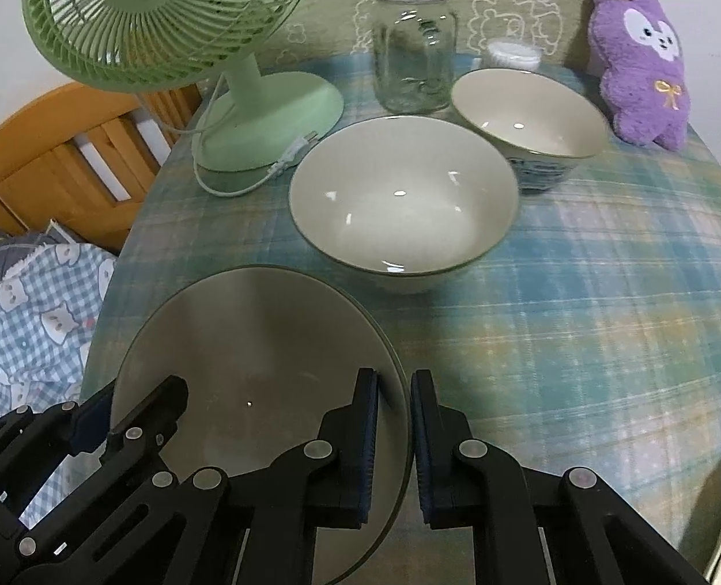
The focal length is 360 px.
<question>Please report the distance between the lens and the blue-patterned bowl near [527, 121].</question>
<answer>Around 0.252 meters.</answer>
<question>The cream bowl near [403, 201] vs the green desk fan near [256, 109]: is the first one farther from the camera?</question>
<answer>no</answer>
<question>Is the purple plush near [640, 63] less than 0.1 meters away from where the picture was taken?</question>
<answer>no</answer>
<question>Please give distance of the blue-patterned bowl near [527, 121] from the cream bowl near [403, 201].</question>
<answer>It's about 0.143 meters.</answer>
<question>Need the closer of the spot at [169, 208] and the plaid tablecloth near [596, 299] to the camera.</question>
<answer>The plaid tablecloth near [596, 299] is the nearer one.</answer>
